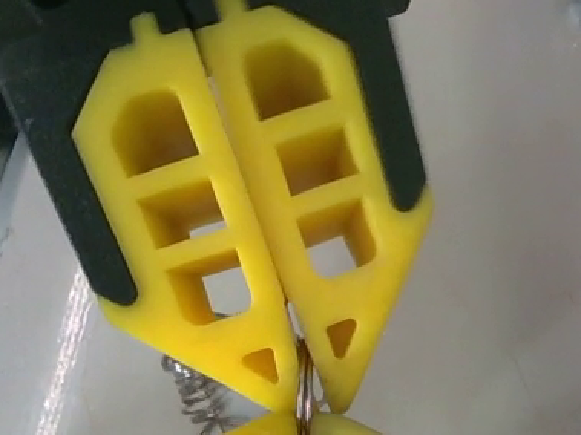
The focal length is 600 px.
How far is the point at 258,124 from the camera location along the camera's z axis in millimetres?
88

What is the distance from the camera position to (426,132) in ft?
1.089

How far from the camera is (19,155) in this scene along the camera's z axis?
32.2cm

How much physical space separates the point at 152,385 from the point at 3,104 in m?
0.174

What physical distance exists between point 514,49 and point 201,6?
0.322 meters

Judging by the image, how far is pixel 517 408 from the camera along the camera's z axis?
0.263 meters

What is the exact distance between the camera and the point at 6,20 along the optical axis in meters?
0.096

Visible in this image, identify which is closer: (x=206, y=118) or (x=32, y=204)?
(x=206, y=118)

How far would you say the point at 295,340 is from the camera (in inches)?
3.69

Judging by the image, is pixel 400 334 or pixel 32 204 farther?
pixel 32 204

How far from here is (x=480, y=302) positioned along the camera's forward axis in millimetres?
286

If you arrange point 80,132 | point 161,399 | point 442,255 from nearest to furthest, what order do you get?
point 80,132, point 161,399, point 442,255

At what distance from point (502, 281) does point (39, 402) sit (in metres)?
0.221

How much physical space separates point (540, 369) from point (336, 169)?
216 mm

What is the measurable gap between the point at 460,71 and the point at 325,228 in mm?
285

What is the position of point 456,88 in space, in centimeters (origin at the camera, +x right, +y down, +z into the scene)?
(9.5, -7.5, 34.7)

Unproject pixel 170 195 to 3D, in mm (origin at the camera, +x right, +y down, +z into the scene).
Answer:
(-18, -3, 89)

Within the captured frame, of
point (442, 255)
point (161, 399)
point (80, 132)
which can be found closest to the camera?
point (80, 132)

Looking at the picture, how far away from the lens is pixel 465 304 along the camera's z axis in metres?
0.286

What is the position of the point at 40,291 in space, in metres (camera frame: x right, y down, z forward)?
(-0.118, 0.035, 0.285)

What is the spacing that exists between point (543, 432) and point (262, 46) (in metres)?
0.239

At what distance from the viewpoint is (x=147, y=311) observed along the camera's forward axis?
90 millimetres

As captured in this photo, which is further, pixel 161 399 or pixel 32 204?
pixel 32 204
